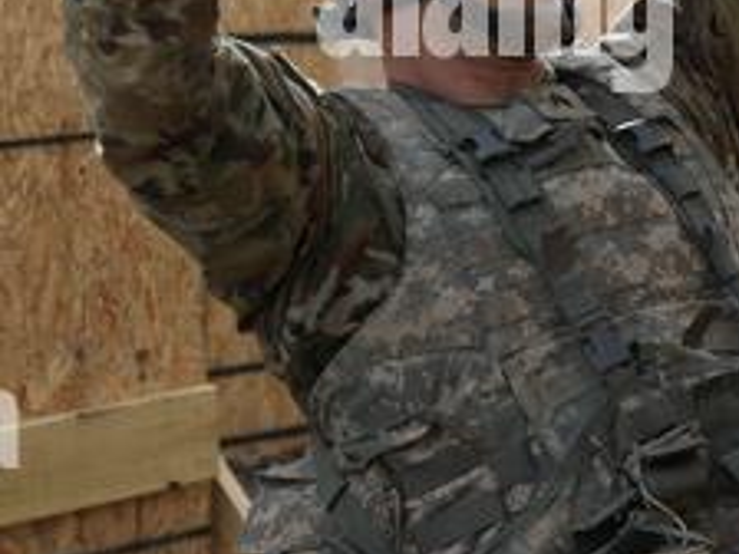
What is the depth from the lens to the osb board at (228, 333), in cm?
758.2
